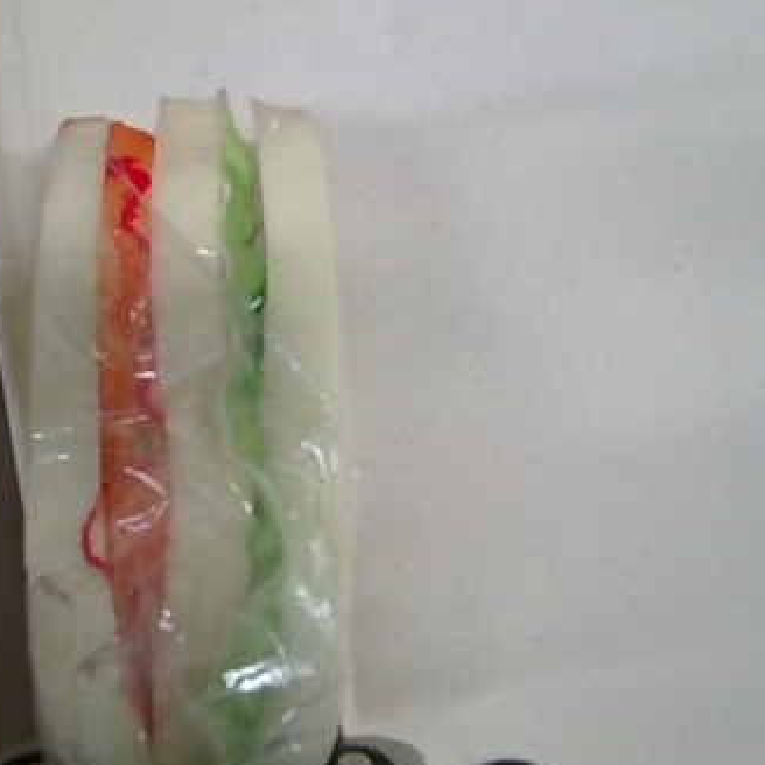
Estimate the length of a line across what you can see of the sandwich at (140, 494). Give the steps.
Real size ~ 3.9 cm
Edge pixels: (24, 494), (346, 494)
Size in the image = 346 - 24 = 322 px
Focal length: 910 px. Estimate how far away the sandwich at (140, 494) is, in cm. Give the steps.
Depth = focal length * real size / size in the image = 910 * 3.9 / 322 = 11.0 cm
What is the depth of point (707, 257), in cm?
21.5
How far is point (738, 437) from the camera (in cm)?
22.5
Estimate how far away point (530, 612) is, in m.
0.227
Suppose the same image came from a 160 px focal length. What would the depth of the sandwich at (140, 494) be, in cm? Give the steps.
Depth = focal length * real size / size in the image = 160 * 3.9 / 322 = 1.9 cm
